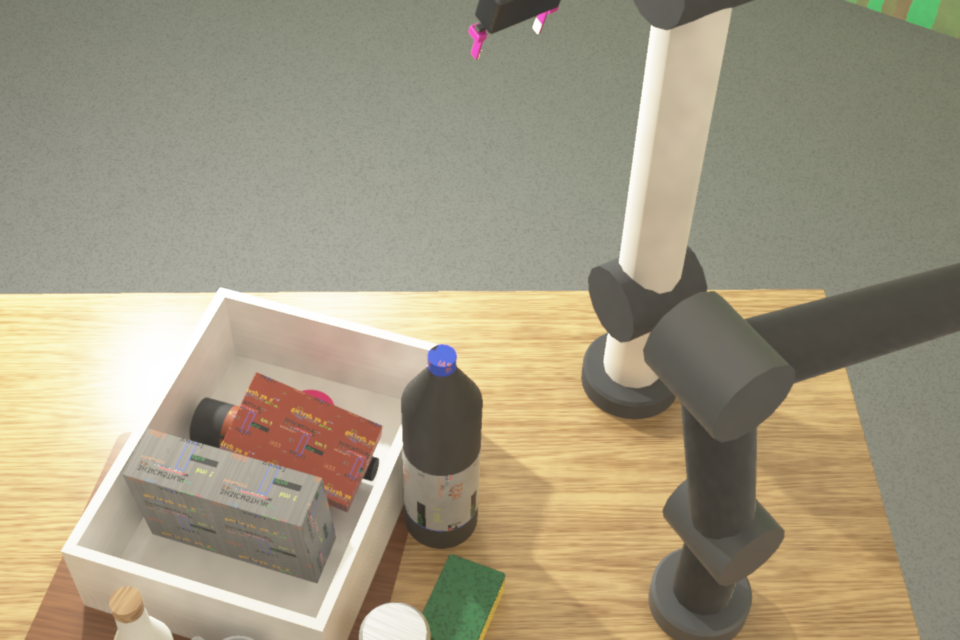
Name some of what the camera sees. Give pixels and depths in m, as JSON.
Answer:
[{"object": "box", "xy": [232, 504], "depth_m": 1.384}]

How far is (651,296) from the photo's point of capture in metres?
1.512

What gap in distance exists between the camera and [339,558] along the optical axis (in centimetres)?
151.5

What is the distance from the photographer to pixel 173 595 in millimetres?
1374

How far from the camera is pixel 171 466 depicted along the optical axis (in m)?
1.410

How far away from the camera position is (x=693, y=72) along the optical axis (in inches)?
50.23

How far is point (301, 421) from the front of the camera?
1.489 m

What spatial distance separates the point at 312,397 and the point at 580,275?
4.092 feet

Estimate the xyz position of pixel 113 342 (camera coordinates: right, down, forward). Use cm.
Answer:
(-49.0, 3.0, 172.4)

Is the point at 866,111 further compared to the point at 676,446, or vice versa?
the point at 866,111

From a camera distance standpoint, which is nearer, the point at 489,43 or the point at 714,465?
the point at 714,465

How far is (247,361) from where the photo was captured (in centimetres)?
170.3

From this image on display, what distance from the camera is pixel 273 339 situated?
1657mm

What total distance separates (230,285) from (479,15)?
47.12 inches

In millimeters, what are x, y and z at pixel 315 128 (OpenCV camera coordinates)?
(-375, -437, 2938)

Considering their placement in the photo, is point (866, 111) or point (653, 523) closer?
point (653, 523)

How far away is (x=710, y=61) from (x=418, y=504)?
1.927 ft

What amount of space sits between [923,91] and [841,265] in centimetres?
65.0
